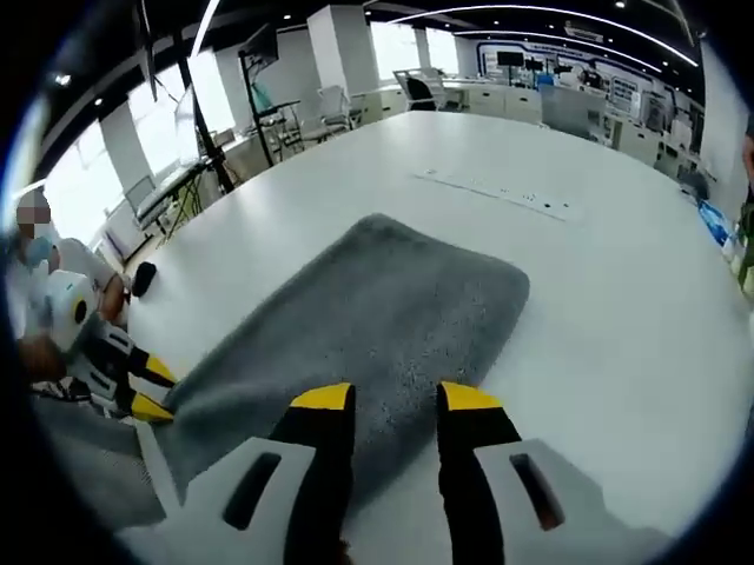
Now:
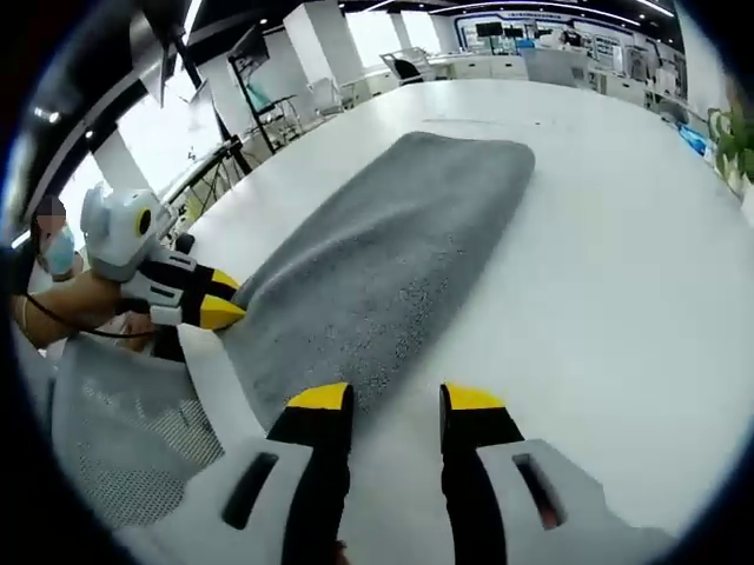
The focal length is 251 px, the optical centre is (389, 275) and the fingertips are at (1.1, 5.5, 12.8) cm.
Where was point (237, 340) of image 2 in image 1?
[168, 449]
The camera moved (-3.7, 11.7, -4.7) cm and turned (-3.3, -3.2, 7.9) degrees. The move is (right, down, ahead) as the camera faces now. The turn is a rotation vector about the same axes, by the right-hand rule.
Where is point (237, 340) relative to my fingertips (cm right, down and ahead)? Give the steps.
In image 1: (168, 449)
Lens distortion: too large to triangulate
Depth by eye ≈ 18.1 cm
Right of the camera ≈ -13.1 cm
Down from the camera ≈ 5.7 cm
Offset = (right, down, depth) − fingertips = (-13.1, 5.7, 18.1) − (1.1, 5.5, 12.8) = (-14.2, 0.2, 5.3) cm
Between the fingers? no
